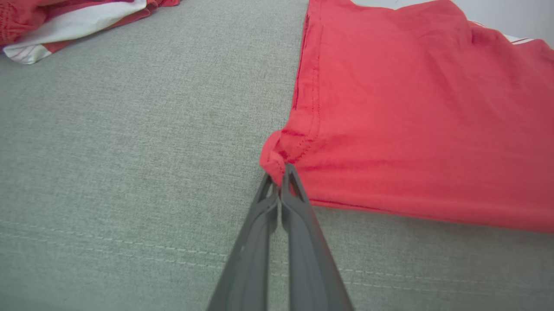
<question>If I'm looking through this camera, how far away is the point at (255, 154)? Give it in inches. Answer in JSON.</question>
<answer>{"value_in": 5.8}</answer>
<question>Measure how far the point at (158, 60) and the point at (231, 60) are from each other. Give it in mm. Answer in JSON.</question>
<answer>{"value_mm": 66}</answer>
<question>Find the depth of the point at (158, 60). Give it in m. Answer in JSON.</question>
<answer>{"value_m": 0.187}</answer>
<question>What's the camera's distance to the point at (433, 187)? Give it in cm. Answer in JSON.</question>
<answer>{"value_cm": 13.7}</answer>
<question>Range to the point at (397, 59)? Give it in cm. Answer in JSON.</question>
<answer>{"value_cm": 21.2}</answer>
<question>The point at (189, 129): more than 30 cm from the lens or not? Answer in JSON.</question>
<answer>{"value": false}</answer>
